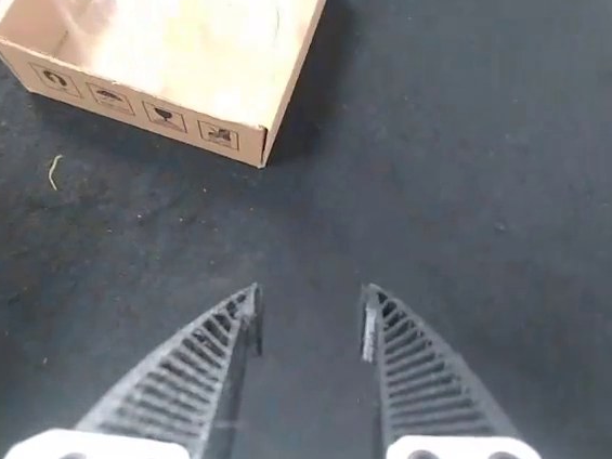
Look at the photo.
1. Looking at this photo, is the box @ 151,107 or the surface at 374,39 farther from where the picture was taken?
the surface at 374,39
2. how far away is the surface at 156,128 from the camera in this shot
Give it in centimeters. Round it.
29 cm
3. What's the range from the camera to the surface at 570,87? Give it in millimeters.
327 mm
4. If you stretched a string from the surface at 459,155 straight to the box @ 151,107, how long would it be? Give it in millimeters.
186 mm
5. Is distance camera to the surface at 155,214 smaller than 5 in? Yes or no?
no
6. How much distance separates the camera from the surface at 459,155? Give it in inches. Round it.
12 in
